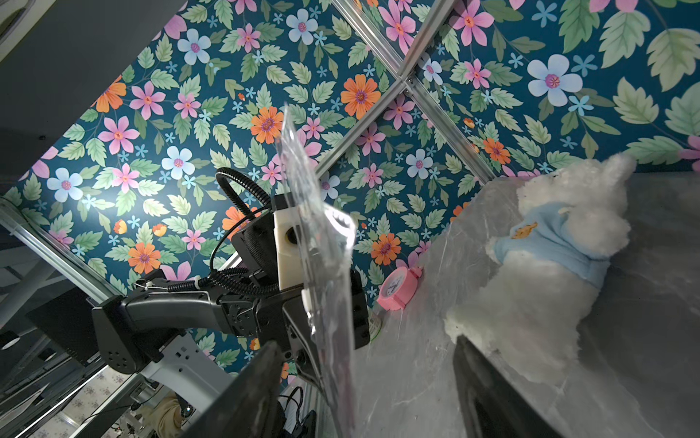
Query: Where's the white plush relative to the claw, left or right?
Result: right
Query: With 300 mm more along my pointing direction, would I still be short of the white plush? Answer yes or no.
Result: No
